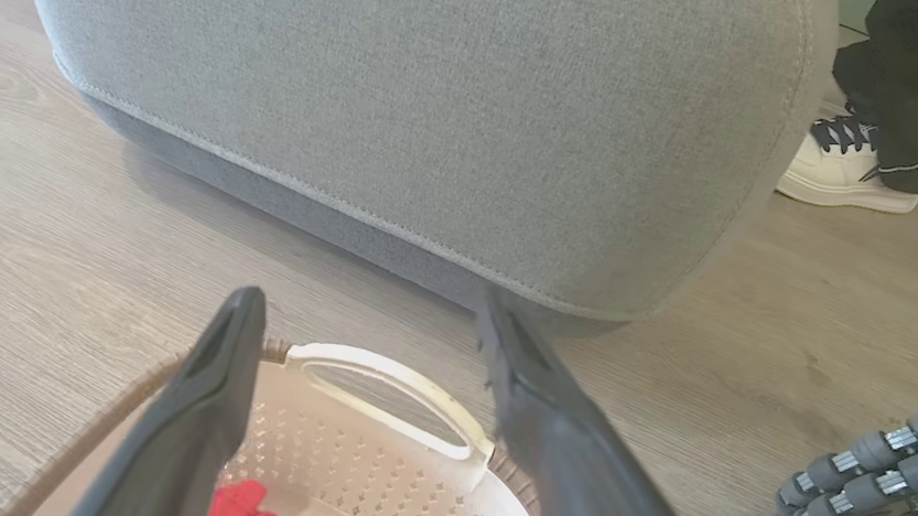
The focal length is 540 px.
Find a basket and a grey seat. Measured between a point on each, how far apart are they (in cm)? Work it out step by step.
Basket: pixel (391, 375), depth ≈ 26.2 cm
Grey seat: pixel (433, 56), depth ≈ 30.6 cm
Difference across the image ≈ 17.1 cm
Depth difference = 30.6 - 26.2 = 4.4 cm
Straight-line distance = √(difference across the image² + depth difference²) = √(17.1² + 4.4²) = 17.7 cm
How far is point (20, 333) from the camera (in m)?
0.431
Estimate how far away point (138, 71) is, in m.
0.417
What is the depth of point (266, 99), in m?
0.378
